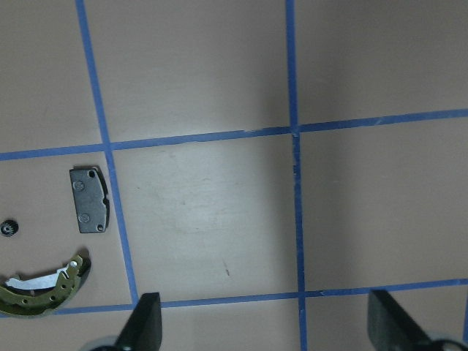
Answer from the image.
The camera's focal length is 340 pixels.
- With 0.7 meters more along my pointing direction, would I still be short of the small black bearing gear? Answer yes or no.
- No
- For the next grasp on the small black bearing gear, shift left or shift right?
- That's left.
